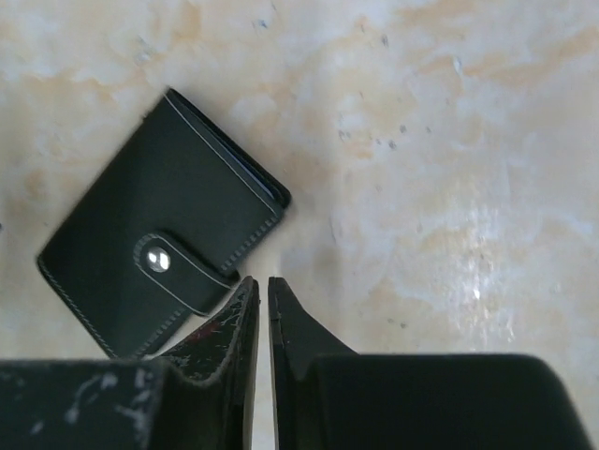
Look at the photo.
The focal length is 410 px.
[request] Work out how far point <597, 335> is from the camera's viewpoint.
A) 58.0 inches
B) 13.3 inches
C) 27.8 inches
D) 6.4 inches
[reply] D
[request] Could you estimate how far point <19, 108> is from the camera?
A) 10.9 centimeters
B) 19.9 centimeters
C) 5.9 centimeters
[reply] B
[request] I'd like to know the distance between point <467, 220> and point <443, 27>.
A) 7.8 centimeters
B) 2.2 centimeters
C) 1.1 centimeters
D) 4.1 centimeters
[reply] A
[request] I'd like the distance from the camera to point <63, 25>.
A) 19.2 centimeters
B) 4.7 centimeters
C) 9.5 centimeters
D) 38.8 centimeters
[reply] A
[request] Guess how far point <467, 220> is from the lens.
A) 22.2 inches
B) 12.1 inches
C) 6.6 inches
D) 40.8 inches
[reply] C
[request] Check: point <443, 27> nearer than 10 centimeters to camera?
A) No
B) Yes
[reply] A
